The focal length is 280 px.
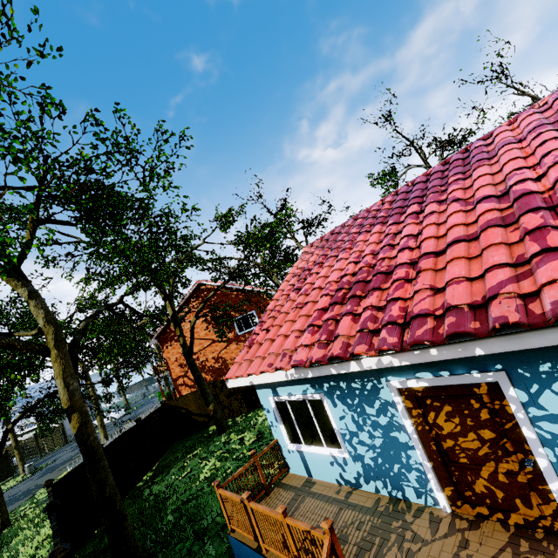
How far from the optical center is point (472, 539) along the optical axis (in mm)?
4027

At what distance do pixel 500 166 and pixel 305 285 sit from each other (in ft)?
16.7

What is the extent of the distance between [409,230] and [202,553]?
934 centimetres

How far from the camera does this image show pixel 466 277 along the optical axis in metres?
3.97

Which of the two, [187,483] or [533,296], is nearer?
[533,296]

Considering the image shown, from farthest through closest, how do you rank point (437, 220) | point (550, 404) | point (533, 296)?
point (437, 220)
point (550, 404)
point (533, 296)

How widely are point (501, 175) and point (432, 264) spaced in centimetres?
238

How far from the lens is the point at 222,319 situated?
63.9ft

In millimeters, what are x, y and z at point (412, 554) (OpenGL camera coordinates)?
(1992, -4107, -4152)

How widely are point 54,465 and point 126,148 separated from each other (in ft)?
105

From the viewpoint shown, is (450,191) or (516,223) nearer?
(516,223)

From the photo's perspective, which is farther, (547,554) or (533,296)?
(547,554)

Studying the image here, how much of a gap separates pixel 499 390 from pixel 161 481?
1333 centimetres

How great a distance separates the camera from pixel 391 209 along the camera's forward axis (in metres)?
8.09

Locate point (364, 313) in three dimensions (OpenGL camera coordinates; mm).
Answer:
(1553, -623, -5047)

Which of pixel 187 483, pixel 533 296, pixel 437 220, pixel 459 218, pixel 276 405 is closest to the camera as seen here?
pixel 533 296

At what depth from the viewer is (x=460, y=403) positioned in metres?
4.19

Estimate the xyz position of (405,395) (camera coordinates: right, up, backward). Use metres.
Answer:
(2.16, -1.98, -4.75)

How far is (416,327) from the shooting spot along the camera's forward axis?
3895 mm

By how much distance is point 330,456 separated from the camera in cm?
630

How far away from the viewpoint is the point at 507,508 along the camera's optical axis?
4016mm

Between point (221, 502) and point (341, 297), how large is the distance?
529 centimetres

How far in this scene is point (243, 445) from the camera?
12.2m
